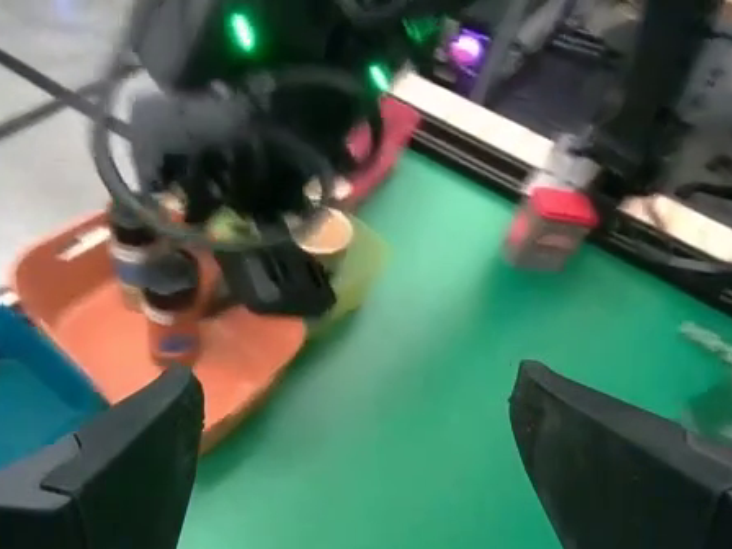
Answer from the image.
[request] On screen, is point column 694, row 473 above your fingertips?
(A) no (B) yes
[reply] (A) no
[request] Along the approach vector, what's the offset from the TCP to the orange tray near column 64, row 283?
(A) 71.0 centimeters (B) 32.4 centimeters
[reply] (B) 32.4 centimeters
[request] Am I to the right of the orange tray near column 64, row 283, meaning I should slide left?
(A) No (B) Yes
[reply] (B) Yes
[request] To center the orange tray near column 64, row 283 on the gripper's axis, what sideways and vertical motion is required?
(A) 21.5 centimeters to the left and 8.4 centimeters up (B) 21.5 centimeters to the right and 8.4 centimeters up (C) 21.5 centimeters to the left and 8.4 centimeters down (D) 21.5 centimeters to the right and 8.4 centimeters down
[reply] (C) 21.5 centimeters to the left and 8.4 centimeters down
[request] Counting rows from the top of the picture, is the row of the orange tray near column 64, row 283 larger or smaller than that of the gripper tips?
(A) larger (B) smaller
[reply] (B) smaller
